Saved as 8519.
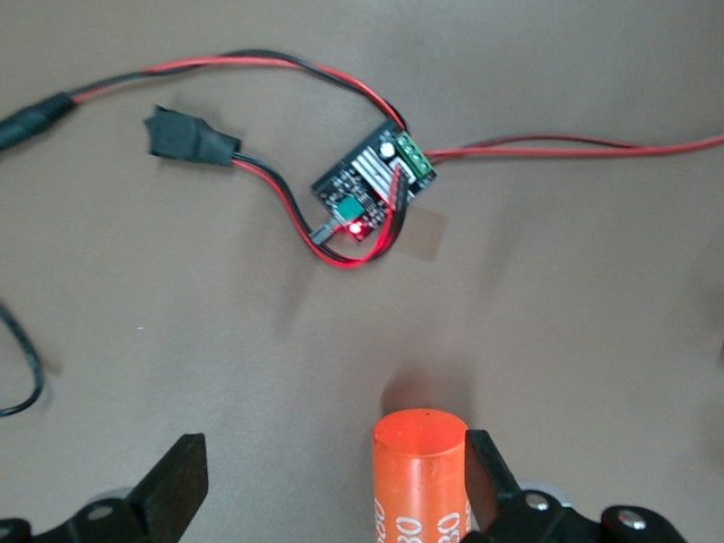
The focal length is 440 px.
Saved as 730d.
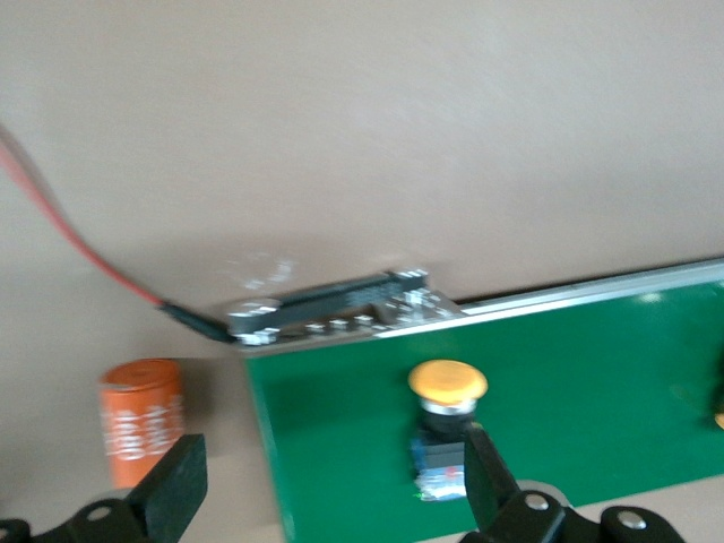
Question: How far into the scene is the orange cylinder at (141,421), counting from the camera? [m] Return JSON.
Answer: {"estimate_m": 0.279}

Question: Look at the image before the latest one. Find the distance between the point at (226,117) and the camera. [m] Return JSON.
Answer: {"estimate_m": 0.200}

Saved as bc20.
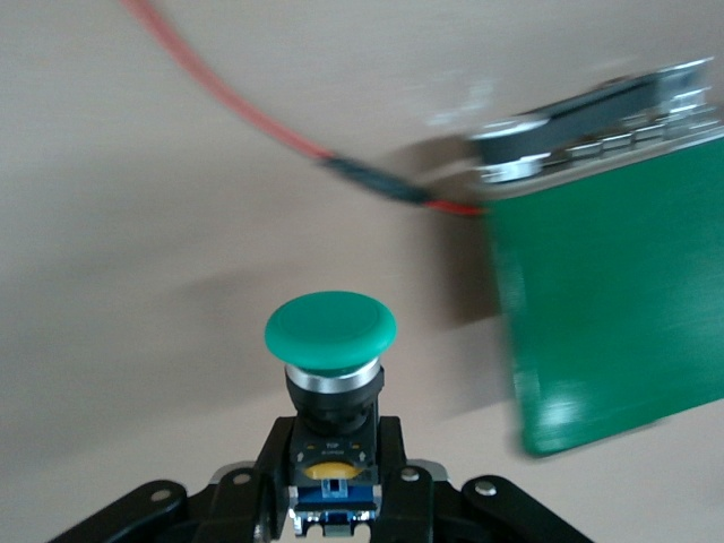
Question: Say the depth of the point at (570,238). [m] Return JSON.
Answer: {"estimate_m": 0.189}

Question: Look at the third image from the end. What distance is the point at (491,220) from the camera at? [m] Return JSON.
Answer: {"estimate_m": 0.216}

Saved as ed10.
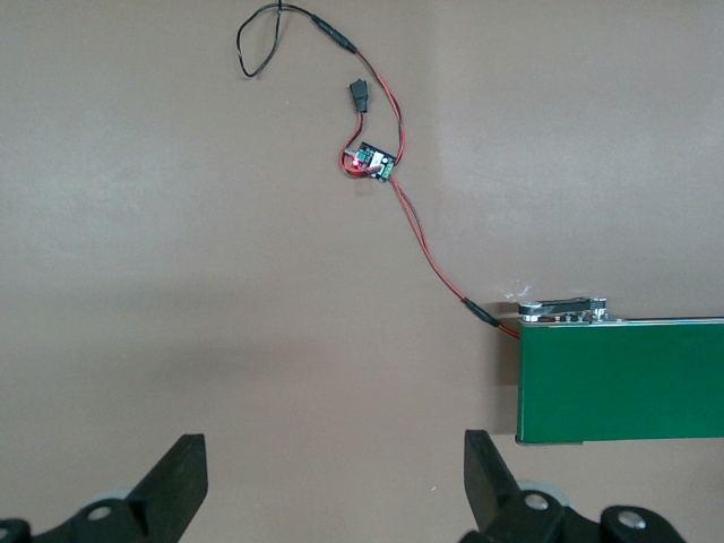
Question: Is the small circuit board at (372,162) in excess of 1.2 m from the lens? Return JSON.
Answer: {"estimate": false}

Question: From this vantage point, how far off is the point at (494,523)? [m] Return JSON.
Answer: {"estimate_m": 0.099}

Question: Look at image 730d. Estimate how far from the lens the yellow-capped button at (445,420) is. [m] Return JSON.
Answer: {"estimate_m": 0.261}

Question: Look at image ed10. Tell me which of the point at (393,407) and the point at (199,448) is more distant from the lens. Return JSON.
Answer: {"estimate": "point at (393,407)"}

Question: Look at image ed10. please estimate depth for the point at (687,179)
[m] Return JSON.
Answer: {"estimate_m": 0.579}

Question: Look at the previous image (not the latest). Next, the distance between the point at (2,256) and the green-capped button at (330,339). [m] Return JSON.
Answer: {"estimate_m": 0.193}

